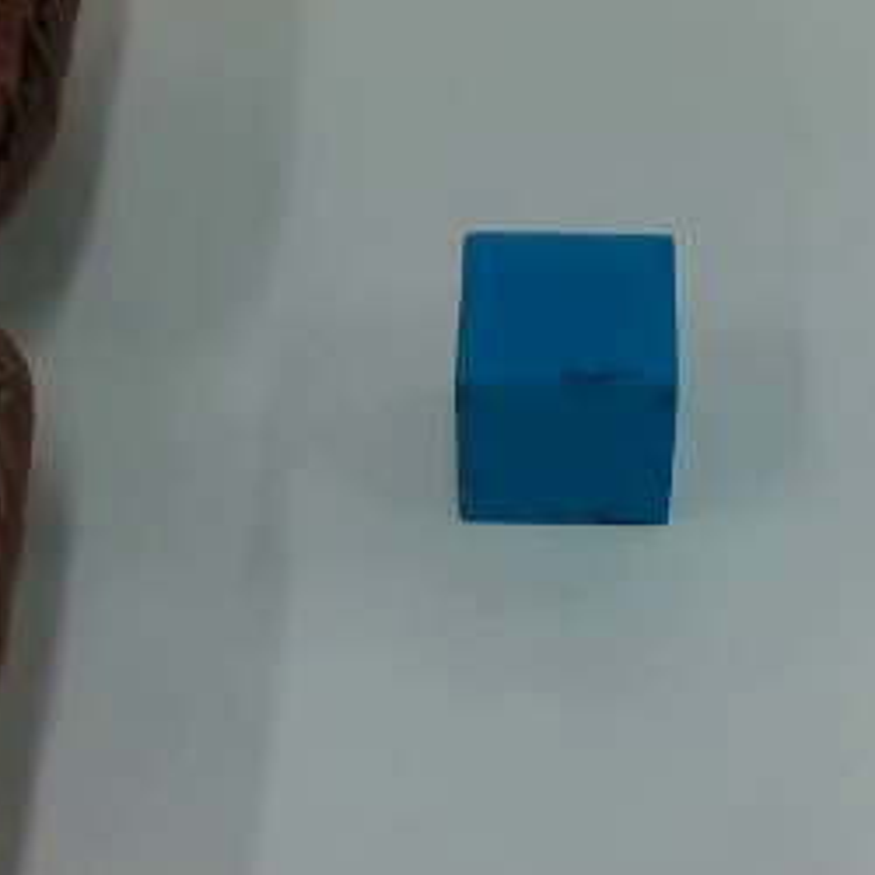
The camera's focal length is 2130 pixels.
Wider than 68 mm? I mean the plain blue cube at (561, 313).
no

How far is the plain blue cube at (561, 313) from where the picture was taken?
approximately 475 mm

